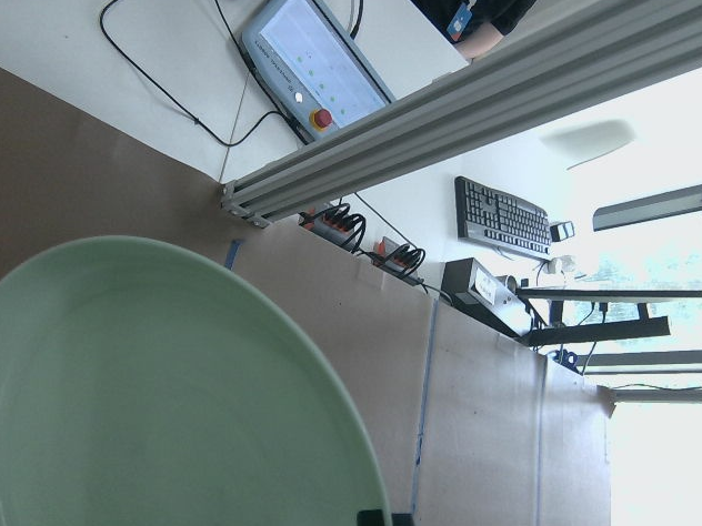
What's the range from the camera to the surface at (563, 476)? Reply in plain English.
The camera is separated from the surface at (563, 476) by 44.8 inches.
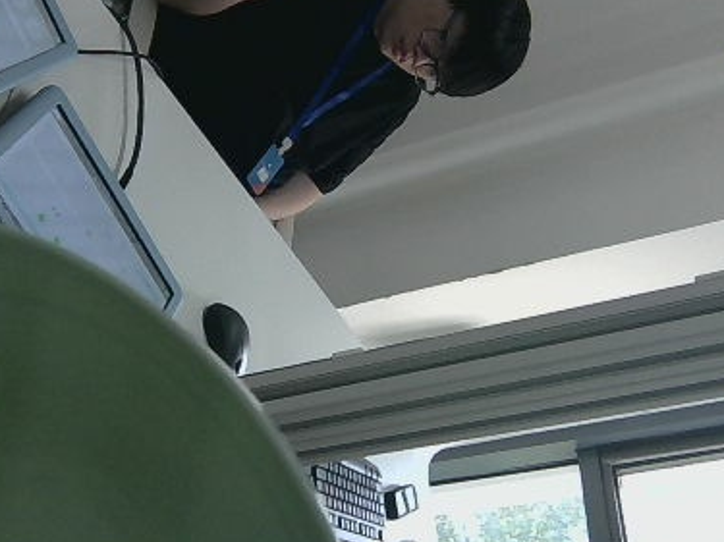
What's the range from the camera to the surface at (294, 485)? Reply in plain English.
The camera is separated from the surface at (294, 485) by 6.8 inches.
